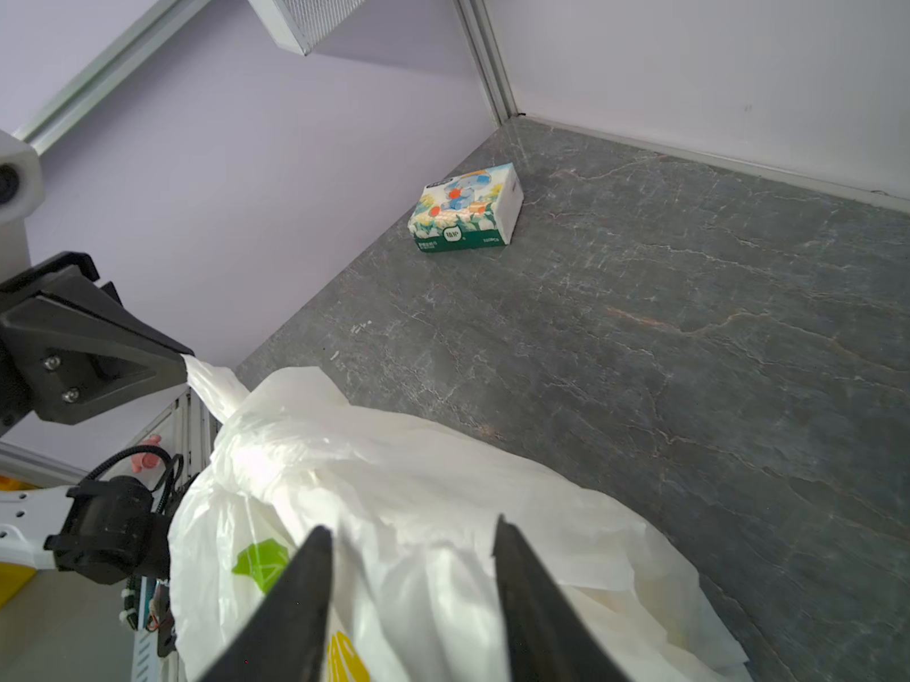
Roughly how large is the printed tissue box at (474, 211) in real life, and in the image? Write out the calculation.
True span ≈ 16.0 cm
Opposite edges: (409, 228), (523, 200)
Span in the image = sqrt((523 - 409)^2 + (228 - 200)^2) = 117 px
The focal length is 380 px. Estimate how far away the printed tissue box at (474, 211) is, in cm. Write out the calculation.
Distance = focal length * true span / span in the image = 380 * 16.0 / 117 = 52.0 cm
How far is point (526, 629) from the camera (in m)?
0.070
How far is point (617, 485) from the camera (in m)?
0.302
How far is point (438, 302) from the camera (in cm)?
52.0
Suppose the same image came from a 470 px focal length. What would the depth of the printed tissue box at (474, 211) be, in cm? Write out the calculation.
Distance = focal length * true span / span in the image = 470 * 16.0 / 117 = 64.3 cm
